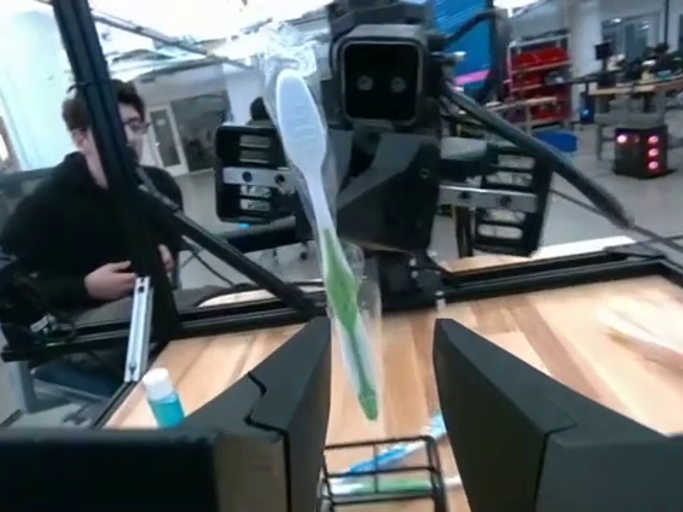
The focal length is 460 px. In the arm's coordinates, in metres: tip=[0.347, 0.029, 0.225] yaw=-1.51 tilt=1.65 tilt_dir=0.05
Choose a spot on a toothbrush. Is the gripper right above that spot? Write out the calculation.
Toothbrush: pixel (299, 120)
Spot straight below the gripper: below the picture
Offset right in the picture ~ -0.015 m
Offset up in the picture ~ 0.056 m
Picture right, in the arm's axes = (cos(yaw), sin(yaw)) = (cos(-1.51), sin(-1.51)) = (0.061, -0.998)
Picture up, in the arm's axes = (-sin(yaw), cos(yaw)) = (0.998, 0.061)
Move = offset right * picture right + offset up * picture up = -0.015 * (0.061, -0.998) + 0.056 * (0.998, 0.061) = (0.055, 0.018) m
Goal = tip + move = (0.347, 0.029) + (0.055, 0.018) = (0.402, 0.047) m
Length of the move = sqrt(0.055**2 + 0.018**2) = 0.058 m
Lined up (within 0.02 m)? 0.058 >= 0.02, so no
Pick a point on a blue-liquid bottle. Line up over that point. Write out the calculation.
Blue-liquid bottle: pixel (162, 397)
Spot straight below the gripper: below the picture
Offset right in the picture ~ -0.206 m
Offset up in the picture ~ 0.274 m
Picture right, in the arm's axes = (cos(yaw), sin(yaw)) = (cos(-1.51), sin(-1.51)) = (0.061, -0.998)
Picture up, in the arm's axes = (-sin(yaw), cos(yaw)) = (0.998, 0.061)
Move = offset right * picture right + offset up * picture up = -0.206 * (0.061, -0.998) + 0.274 * (0.998, 0.061) = (0.261, 0.222) m
Goal = tip + move = (0.347, 0.029) + (0.261, 0.222) = (0.608, 0.251) m
Length of the move = sqrt(0.261**2 + 0.222**2) = 0.343 m
Lined up already (within 0.02 m)? 0.343 >= 0.02, so no
